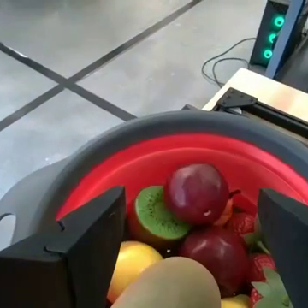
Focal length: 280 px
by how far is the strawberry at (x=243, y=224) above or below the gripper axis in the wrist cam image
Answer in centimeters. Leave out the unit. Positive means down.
6.0
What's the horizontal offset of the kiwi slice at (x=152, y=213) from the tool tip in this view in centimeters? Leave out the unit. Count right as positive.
-2.1
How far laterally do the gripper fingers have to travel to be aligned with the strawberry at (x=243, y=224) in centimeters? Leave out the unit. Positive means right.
4.5
